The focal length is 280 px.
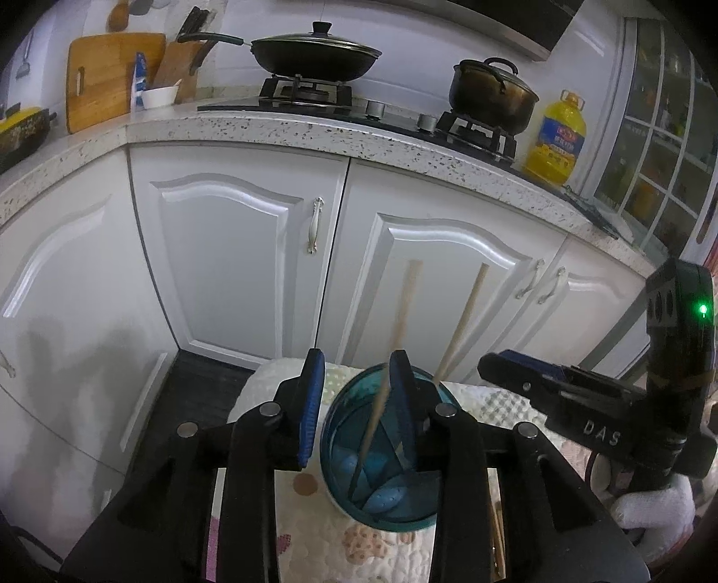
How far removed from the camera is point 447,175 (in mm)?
366

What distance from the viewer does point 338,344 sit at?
0.682 meters

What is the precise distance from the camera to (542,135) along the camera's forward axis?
66.3 cm

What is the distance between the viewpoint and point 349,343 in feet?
2.206

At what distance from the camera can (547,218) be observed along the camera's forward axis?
386 mm

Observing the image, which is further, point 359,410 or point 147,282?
point 147,282

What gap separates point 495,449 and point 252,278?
557mm

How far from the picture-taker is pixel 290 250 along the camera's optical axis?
0.501m

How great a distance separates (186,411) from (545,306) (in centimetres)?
102.5

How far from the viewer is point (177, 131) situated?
326 mm

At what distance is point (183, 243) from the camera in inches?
19.82

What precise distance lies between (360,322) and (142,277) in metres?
0.548

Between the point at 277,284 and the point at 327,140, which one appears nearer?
the point at 327,140

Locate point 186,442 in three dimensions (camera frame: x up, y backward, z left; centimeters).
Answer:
(-4.4, -6.1, 4.9)

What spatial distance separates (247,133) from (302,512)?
485 mm

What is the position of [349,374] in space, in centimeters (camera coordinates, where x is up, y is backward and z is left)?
(-10.6, -35.3, 0.7)

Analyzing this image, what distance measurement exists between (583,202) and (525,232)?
405 mm

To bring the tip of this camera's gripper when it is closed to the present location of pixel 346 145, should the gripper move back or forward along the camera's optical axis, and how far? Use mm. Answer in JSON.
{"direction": "forward", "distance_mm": 220}

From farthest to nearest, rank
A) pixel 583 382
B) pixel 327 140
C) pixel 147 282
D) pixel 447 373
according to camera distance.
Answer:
pixel 447 373, pixel 147 282, pixel 327 140, pixel 583 382

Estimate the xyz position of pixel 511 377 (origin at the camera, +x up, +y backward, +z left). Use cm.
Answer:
(-5.1, -14.3, -9.5)

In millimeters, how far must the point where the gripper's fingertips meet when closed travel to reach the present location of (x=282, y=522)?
214

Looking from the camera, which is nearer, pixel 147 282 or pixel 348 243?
pixel 348 243

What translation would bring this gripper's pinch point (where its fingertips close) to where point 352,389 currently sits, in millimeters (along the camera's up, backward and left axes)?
(-32, -54, 1)

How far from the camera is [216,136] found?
13.30 inches

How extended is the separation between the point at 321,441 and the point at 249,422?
10.5 centimetres

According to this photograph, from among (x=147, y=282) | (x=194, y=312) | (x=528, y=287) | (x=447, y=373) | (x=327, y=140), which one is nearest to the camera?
(x=327, y=140)

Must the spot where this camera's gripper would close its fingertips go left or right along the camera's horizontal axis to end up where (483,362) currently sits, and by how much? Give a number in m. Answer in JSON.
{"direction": "right", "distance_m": 0.084}
